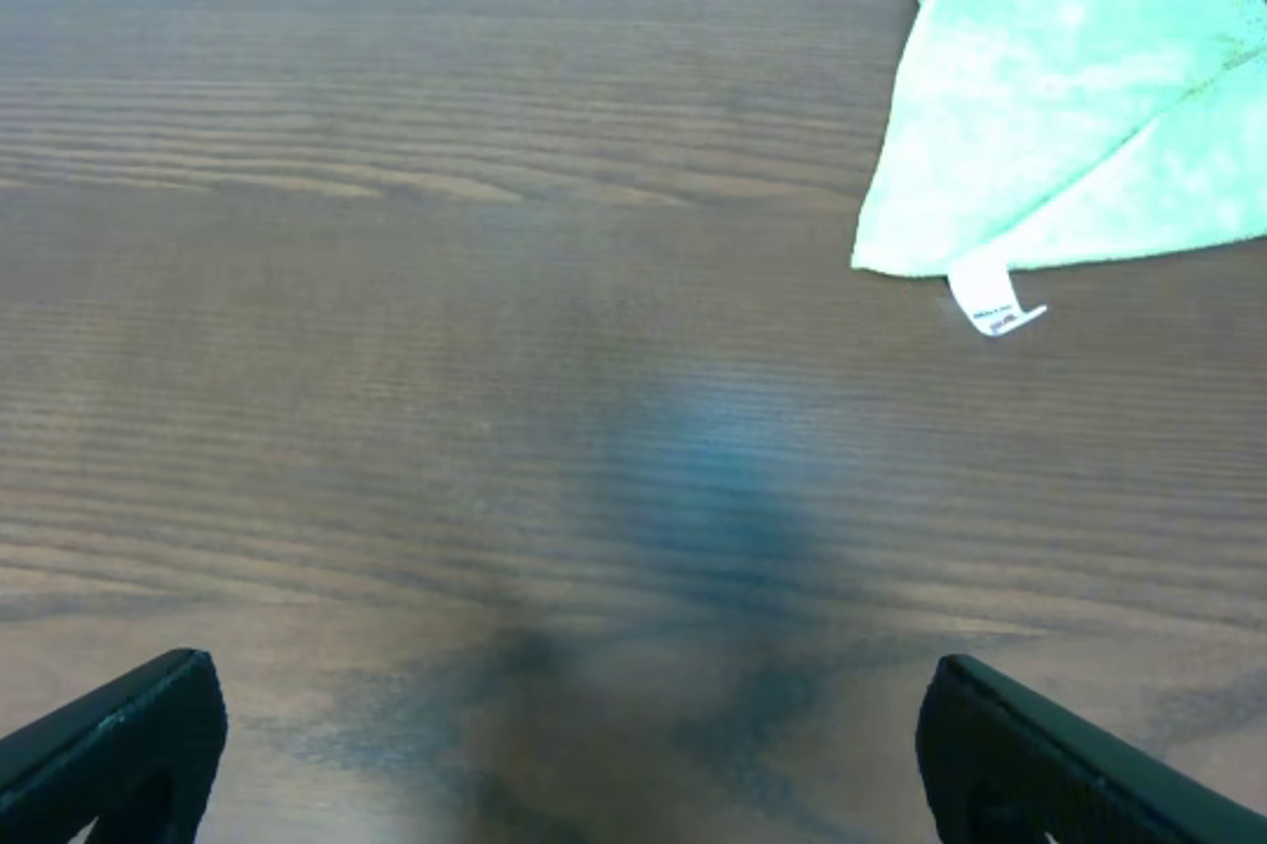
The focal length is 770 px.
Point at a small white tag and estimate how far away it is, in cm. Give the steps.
Pixel: (977, 270)
Endpoints: (955, 261), (1020, 326)
Size in the image = sqrt((1020 - 955)**2 + (326 - 261)**2) = 92 px
True size ~ 3.6 cm
Depth = focal length * true size / size in the image = 770 * 3.6 / 92 = 30.1 cm
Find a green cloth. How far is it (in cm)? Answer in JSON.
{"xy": [1099, 127], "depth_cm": 35.0}
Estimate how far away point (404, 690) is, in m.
0.220
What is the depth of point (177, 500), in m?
0.253
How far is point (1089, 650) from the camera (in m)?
0.225
